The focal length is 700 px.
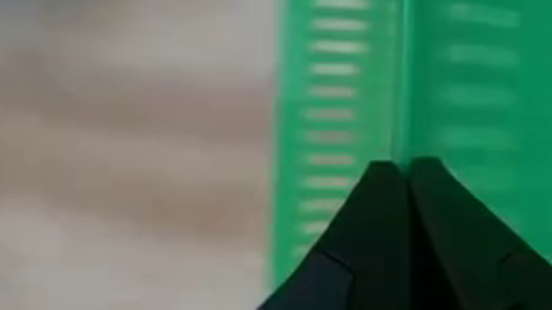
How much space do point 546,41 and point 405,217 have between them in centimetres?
7.1

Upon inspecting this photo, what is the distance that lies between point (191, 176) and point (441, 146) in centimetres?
24.2

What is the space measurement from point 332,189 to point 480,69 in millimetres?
92

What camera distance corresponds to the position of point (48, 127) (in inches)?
15.37

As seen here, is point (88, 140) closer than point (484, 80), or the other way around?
point (484, 80)

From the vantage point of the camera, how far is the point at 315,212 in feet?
0.712

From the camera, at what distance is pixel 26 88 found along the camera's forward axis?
0.394 m

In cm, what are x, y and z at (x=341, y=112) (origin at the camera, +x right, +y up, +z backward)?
(2.0, 1.3, -21.0)

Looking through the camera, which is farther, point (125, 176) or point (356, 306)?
point (125, 176)

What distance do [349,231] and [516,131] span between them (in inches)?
2.66

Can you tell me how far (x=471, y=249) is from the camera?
75mm

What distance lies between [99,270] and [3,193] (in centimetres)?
7.5

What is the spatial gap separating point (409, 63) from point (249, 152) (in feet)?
0.762

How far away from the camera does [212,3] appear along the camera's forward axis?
0.346 metres

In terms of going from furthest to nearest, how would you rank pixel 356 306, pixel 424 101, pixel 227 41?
pixel 227 41
pixel 424 101
pixel 356 306

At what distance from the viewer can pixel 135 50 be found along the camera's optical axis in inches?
14.38

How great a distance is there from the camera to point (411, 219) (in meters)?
0.087

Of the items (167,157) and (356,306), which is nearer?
(356,306)

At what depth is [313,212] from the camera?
8.56 inches

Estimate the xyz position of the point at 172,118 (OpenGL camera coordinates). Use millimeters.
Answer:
(-52, 19, -359)

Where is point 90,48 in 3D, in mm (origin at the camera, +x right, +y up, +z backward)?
(-99, 58, -376)

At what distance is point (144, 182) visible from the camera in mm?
368

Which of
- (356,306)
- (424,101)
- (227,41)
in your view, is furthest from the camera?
(227,41)
